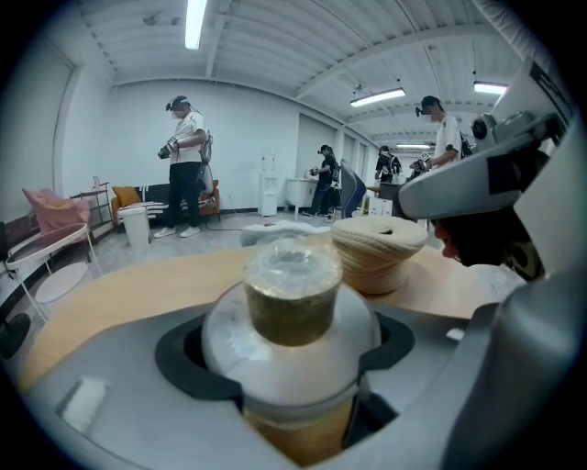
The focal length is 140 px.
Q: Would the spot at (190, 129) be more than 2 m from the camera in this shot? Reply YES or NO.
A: NO.
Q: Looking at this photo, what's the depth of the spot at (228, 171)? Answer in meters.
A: 2.56 m.
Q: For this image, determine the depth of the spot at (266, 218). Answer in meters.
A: 2.69 m.
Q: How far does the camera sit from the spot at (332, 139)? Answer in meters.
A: 3.83 m.
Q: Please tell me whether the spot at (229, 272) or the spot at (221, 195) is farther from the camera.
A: The spot at (221, 195).
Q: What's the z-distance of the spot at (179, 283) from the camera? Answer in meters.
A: 0.20 m.
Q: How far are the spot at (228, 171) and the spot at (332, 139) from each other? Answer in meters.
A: 3.34 m.
